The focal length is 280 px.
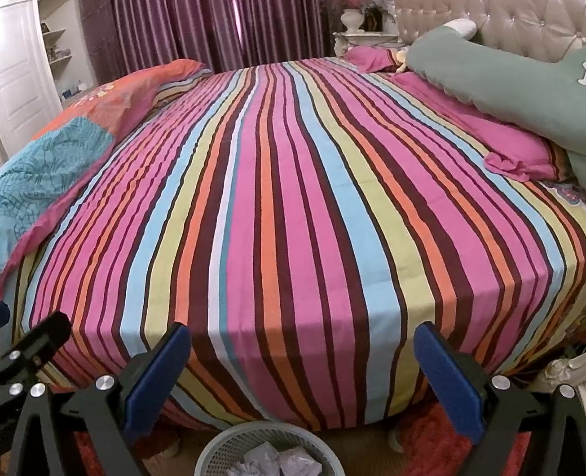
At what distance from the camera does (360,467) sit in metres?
0.47

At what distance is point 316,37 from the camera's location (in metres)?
2.10

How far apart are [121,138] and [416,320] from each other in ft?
2.96

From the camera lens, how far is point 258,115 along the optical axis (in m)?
0.64

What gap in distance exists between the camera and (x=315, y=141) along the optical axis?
0.48 m

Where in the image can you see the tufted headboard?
(546, 3)

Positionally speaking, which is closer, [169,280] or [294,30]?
[169,280]

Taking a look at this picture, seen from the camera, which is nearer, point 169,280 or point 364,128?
point 169,280

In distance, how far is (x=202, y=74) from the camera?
4.333 ft

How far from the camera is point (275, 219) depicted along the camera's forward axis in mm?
338

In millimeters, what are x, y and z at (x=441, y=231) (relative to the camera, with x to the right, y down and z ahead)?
(172, -9, 288)

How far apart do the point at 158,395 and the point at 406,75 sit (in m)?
1.02

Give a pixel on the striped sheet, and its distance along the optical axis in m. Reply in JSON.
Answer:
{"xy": [298, 199], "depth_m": 0.361}

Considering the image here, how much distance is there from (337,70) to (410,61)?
35.7 cm

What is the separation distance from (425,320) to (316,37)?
8.896ft

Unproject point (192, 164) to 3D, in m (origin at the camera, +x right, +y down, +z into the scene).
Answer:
(-0.192, -0.140, 0.489)

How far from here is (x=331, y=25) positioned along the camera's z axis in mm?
1960

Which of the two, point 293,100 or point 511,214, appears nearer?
point 511,214

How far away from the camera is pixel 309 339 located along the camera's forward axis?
24.5cm
